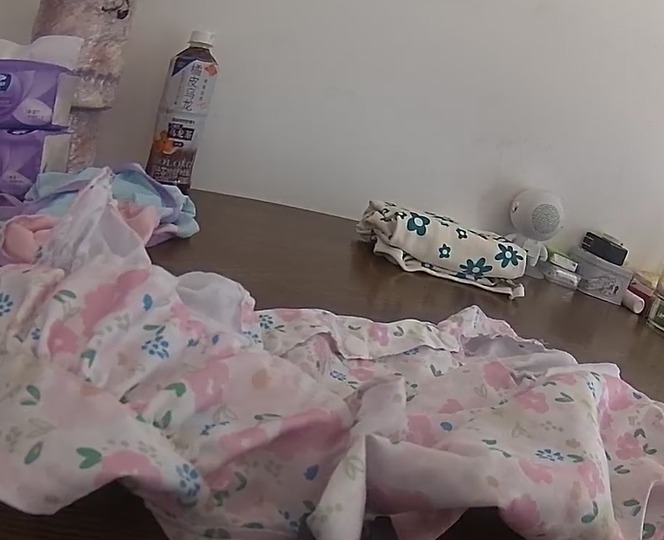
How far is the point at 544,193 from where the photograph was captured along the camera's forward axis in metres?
0.77

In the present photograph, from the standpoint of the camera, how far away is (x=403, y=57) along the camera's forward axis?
0.73m

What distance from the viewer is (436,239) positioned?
1.844 ft

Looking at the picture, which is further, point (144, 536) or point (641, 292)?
point (641, 292)

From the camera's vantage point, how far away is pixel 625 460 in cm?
18.2

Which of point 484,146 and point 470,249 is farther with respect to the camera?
point 484,146

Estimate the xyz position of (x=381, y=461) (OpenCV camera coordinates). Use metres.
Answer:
(0.013, 0.049, 0.132)

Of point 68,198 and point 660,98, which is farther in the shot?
point 660,98

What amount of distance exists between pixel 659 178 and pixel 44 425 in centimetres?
101.2

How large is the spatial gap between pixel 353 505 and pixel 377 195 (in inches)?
27.32

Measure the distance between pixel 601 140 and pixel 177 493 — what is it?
0.89 metres

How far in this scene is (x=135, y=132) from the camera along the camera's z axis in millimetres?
694

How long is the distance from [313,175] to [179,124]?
20.6 cm

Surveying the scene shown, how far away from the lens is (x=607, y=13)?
74.8cm

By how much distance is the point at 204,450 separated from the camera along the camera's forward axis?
143 mm

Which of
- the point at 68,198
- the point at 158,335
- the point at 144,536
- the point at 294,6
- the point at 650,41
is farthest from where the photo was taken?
the point at 650,41

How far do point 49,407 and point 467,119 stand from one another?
746 mm

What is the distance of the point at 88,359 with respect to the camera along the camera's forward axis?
16.6 centimetres

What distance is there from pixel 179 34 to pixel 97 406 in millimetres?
657

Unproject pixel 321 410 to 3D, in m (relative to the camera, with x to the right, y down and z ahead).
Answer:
(-0.003, 0.040, 0.152)

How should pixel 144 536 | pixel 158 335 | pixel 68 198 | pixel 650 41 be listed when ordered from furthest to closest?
pixel 650 41
pixel 68 198
pixel 158 335
pixel 144 536

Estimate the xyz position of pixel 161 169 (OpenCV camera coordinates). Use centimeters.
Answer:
(-21.2, -13.5, 65.6)

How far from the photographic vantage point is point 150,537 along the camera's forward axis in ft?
0.47
